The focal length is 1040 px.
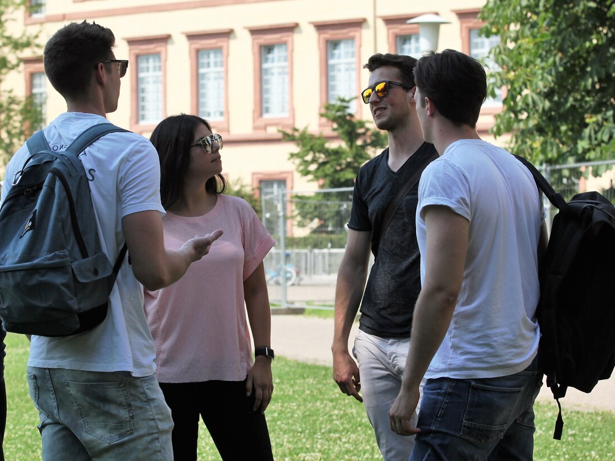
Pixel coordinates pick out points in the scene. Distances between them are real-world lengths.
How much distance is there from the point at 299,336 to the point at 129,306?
10782mm

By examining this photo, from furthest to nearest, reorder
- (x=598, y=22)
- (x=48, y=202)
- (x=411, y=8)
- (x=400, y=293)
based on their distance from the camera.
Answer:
(x=411, y=8) > (x=598, y=22) > (x=400, y=293) > (x=48, y=202)

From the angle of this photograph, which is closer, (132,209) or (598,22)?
(132,209)

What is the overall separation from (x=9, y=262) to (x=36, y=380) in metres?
0.41

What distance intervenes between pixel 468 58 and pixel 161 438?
1.37 m

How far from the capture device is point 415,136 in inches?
155

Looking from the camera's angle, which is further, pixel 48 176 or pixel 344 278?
pixel 344 278

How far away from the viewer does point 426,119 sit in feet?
10.1

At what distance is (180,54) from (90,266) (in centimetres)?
3861

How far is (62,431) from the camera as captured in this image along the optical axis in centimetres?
286

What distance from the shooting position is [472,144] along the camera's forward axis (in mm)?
2949

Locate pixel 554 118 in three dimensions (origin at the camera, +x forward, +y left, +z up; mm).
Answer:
(13943, -3255, 1486)

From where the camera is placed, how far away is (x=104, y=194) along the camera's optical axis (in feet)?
8.85

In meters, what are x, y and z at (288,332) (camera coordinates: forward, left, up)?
(14.01, 0.26, -1.38)

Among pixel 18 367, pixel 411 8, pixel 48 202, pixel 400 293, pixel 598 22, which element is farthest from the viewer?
pixel 411 8

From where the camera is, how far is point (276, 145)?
39222mm

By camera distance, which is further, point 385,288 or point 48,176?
point 385,288

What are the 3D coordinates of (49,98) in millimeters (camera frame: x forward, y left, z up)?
(41364, 10424, 5344)

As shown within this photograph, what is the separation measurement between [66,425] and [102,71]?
38.9 inches

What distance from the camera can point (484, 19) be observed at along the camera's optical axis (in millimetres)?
14842

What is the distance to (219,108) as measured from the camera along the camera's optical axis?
132ft

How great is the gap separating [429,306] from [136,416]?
0.84 m

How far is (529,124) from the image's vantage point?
14.0 m
